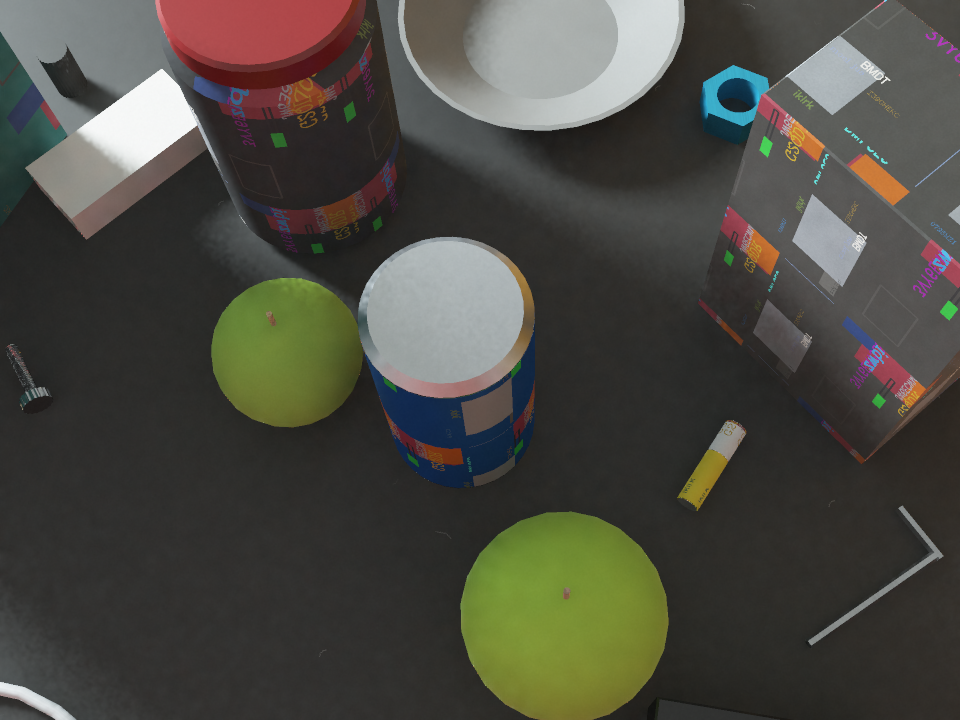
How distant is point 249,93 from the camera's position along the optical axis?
457mm

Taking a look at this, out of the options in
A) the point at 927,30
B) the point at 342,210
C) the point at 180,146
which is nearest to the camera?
the point at 927,30

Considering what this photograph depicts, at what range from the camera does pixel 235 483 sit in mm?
533

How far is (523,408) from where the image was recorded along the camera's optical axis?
47.4 cm

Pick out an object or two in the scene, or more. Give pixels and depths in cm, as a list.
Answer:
- nut (731,88): 59.6 cm
- battery (711,465): 51.6 cm

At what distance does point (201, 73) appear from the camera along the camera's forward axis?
455 mm

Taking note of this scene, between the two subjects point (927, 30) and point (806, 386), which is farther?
point (806, 386)

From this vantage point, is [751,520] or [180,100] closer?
[751,520]

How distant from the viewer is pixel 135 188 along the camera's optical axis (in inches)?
23.07

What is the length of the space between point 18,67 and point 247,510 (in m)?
0.24

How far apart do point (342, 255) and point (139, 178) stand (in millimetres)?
110

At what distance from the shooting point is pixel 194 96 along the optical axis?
470mm

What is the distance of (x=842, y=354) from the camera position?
0.47 meters

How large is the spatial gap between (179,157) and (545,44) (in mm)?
200

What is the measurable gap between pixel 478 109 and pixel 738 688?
301 mm

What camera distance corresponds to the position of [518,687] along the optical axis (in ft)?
1.43

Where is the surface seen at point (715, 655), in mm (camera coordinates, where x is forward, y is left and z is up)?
(495, -100, -126)

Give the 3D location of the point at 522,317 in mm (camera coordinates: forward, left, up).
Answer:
(426, -16, 16)
